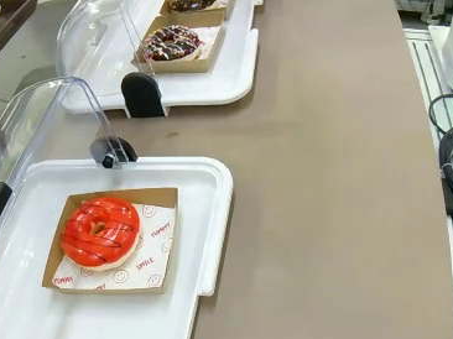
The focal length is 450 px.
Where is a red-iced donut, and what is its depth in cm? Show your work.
Pixel: (99, 234)
Endpoints: (67, 222), (135, 243)
Apparent size = √((135 - 67)² + (243 - 222)²) = 71 px
True size ≈ 8.3 cm
Depth = focal length · true size / apparent size = 450 · 8.3 / 71 = 52.6 cm
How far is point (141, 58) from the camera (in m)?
0.681
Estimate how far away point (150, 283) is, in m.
0.472
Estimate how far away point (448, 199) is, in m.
0.591
